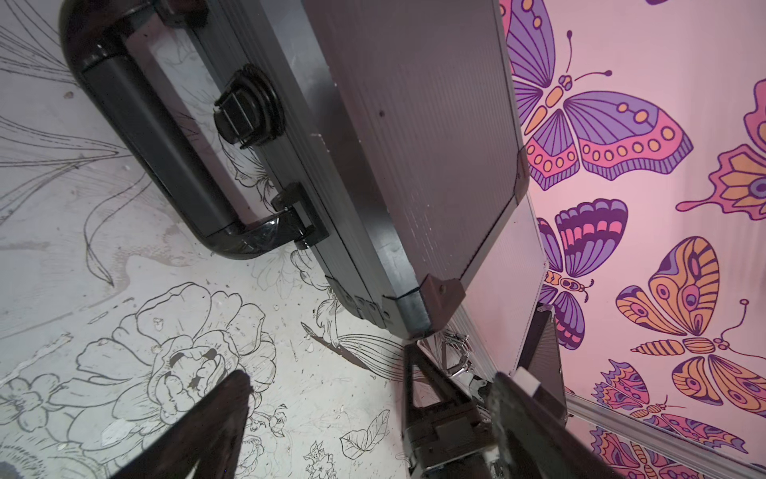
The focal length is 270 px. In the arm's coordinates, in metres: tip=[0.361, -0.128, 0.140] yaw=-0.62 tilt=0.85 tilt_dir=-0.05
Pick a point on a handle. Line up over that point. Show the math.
Handle: pixel (97, 25)
Spot straight below the gripper: (244, 305)
Offset right in the picture ≈ -0.067 m
Offset up in the picture ≈ 0.138 m
Picture right, in the arm's axes = (cos(yaw), sin(yaw)) = (cos(-0.62), sin(-0.62)) = (0.814, -0.581)
Picture up, in the arm's axes = (-sin(yaw), cos(yaw)) = (0.581, 0.814)
Move = offset right × picture right + offset up × picture up = -0.067 × (0.814, -0.581) + 0.138 × (0.581, 0.814) = (0.026, 0.151) m
Target = tip + move = (0.361, -0.128) + (0.026, 0.151) = (0.387, 0.023) m
Length of the move = √(0.026² + 0.151²) = 0.153 m
Lined up to begin with (within 0.02 m)? 0.153 ≥ 0.02, so no
